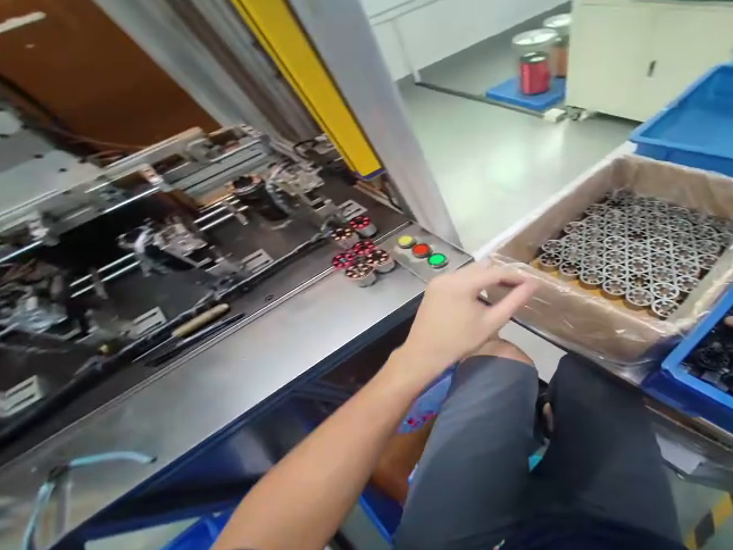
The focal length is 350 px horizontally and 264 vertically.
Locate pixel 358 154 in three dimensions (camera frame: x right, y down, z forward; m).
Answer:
(-0.002, -0.196, 0.462)

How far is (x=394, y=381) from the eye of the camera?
319 millimetres

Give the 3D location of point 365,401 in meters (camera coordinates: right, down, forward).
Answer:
(0.003, 0.151, 0.330)

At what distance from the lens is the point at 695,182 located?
1.360ft

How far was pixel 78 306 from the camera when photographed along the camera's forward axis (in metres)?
0.627

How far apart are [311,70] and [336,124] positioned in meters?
0.065

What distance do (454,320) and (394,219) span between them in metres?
0.340

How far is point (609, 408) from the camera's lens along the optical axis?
0.467 meters

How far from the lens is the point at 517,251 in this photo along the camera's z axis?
481mm

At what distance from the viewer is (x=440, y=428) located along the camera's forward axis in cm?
44.0

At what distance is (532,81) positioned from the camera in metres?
1.955

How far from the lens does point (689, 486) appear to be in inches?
29.19

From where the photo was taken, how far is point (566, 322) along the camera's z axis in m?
0.391

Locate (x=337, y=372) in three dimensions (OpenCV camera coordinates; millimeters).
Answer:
(-49, 280, 813)
